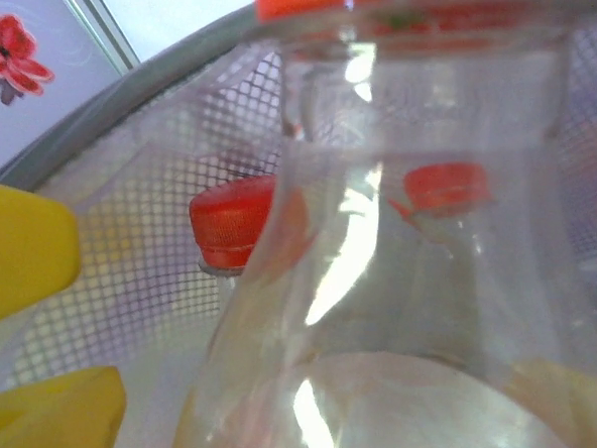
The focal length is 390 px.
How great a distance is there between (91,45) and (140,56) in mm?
66

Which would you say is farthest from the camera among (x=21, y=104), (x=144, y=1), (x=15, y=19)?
(x=21, y=104)

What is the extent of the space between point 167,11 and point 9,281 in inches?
17.97

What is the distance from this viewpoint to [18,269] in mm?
65

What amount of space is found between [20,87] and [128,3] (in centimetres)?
18.3

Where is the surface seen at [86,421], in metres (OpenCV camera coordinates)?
(-0.044, 0.041, 0.081)

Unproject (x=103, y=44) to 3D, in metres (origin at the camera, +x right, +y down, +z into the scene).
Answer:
(-0.274, -0.251, 0.555)

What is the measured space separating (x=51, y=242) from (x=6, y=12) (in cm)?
56.4

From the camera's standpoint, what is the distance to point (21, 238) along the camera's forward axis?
6.6 centimetres

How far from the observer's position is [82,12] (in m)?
0.519

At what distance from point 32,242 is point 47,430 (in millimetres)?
34

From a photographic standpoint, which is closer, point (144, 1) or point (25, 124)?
point (144, 1)

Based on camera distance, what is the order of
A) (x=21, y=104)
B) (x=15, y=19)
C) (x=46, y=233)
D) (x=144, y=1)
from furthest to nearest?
1. (x=21, y=104)
2. (x=15, y=19)
3. (x=144, y=1)
4. (x=46, y=233)

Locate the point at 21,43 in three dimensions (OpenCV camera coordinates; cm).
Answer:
(-34.6, -22.5, 49.6)

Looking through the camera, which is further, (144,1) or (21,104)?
(21,104)

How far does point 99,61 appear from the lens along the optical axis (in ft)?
1.874

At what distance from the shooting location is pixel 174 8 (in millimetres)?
423

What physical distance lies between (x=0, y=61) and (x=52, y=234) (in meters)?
0.563

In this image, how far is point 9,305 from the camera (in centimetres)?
6.3

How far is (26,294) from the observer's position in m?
0.066

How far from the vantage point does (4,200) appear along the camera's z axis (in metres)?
0.064

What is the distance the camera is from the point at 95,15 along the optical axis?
0.524 meters

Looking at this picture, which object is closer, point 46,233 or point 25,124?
point 46,233
